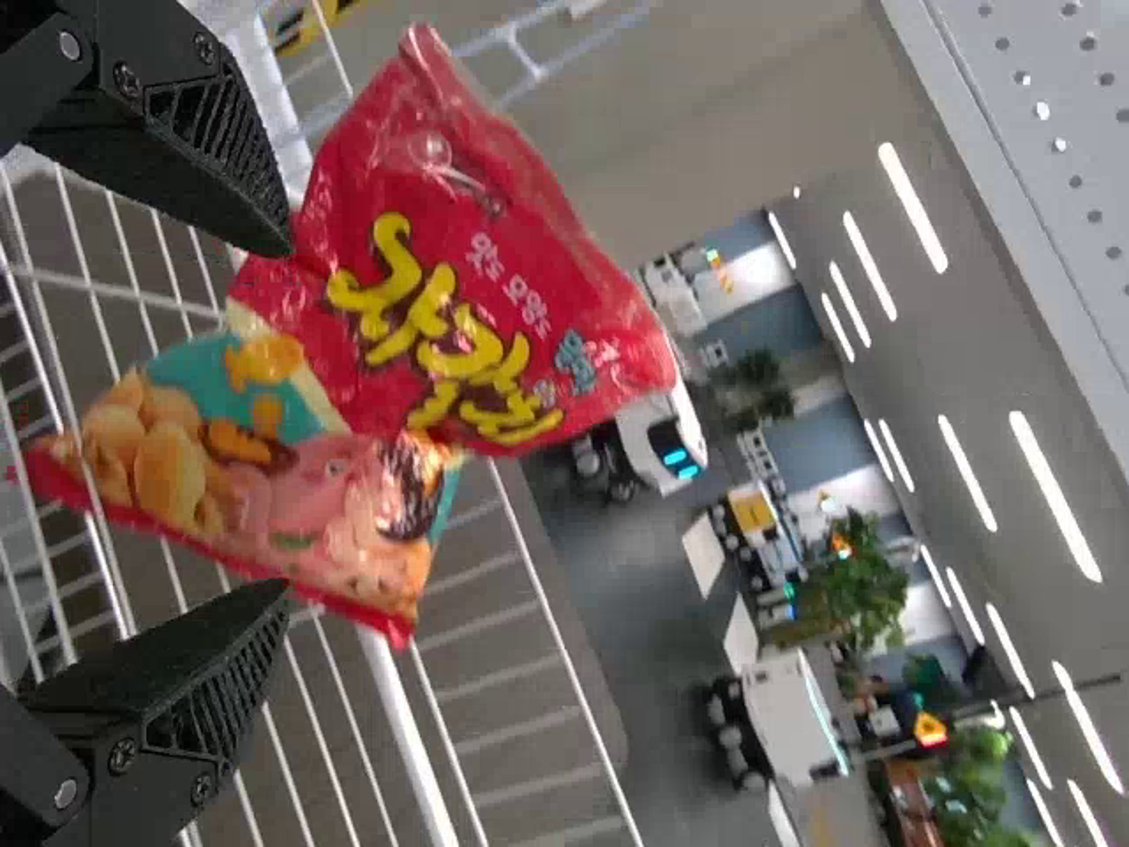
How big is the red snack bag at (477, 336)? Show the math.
Actual span ≈ 14.6 cm
Edges: (320, 151), (564, 439)
Apparent span = sqrt((564 - 320)^2 + (439 - 151)^2) = 377 px
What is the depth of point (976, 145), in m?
0.282
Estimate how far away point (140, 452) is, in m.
0.252
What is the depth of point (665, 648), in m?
4.425
